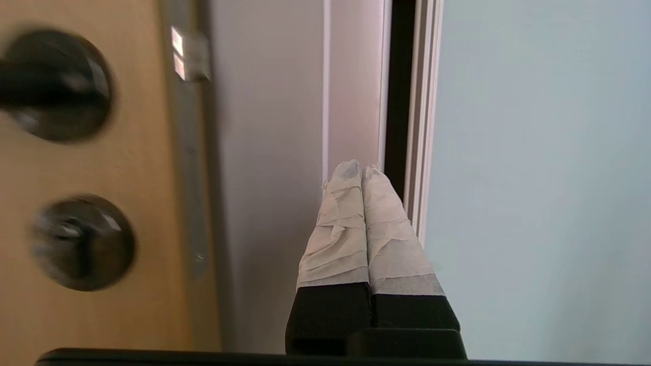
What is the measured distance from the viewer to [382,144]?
288mm

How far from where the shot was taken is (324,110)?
0.932ft

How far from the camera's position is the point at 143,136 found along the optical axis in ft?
0.525

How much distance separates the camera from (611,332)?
0.333 metres

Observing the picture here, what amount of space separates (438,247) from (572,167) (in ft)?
0.469

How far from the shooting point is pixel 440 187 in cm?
31.5

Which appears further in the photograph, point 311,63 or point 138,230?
point 311,63

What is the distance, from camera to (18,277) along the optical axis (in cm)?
16.9

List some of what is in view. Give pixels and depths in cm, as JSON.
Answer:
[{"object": "sliding wardrobe door", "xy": [539, 177], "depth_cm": 30.7}]

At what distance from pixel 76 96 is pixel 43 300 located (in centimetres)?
10.7

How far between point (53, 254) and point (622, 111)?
0.433 meters

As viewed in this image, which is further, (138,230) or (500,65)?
(500,65)

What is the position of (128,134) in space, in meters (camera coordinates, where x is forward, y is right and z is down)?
(0.160, -0.096, -0.026)

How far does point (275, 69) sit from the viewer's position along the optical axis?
10.48 inches

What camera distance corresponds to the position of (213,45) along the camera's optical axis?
26.5cm

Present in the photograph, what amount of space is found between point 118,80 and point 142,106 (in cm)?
1.6

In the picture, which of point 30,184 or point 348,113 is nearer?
point 30,184

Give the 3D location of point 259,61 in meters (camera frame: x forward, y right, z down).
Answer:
(0.265, -0.054, -0.103)
